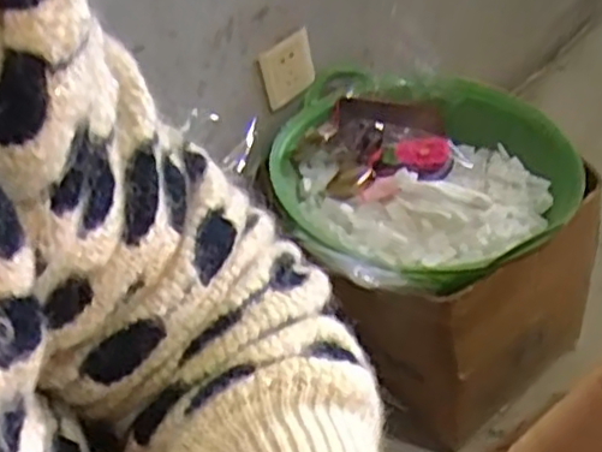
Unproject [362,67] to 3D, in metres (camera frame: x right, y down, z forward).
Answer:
(0.089, -0.230, 1.125)

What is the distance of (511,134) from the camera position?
106.3 cm

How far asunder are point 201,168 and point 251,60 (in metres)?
0.744

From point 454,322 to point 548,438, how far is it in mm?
182

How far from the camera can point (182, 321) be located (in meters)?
0.288

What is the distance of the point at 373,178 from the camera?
1004 millimetres

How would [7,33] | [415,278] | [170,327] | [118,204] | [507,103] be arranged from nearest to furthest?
1. [7,33]
2. [118,204]
3. [170,327]
4. [415,278]
5. [507,103]

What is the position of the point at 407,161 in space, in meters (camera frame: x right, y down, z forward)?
(0.143, -0.086, 1.032)

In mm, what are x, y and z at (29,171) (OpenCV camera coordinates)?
(-71, -14, 207)

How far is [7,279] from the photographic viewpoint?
7.85 inches

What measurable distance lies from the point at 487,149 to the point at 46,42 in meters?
0.949

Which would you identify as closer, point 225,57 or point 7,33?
point 7,33

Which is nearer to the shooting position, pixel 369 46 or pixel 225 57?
pixel 225 57

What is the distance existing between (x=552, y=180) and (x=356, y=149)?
10.30 inches

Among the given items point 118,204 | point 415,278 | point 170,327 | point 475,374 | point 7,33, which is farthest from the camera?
point 475,374

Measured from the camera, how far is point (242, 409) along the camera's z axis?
269 millimetres

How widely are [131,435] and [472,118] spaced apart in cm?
87.3

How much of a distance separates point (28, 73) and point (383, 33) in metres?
0.951

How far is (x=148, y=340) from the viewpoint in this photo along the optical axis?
0.909 feet

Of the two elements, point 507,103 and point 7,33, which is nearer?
point 7,33

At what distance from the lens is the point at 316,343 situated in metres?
0.295

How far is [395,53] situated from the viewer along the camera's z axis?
1.103 meters

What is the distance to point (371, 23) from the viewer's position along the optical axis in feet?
3.614
